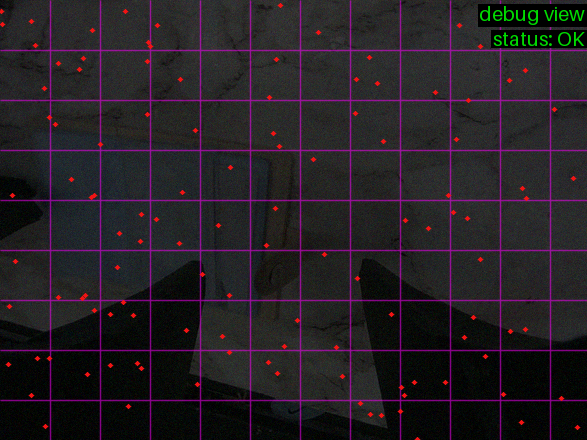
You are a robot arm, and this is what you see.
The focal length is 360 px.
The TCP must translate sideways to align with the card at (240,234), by 24mm to the left.
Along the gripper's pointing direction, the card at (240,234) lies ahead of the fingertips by 41mm.
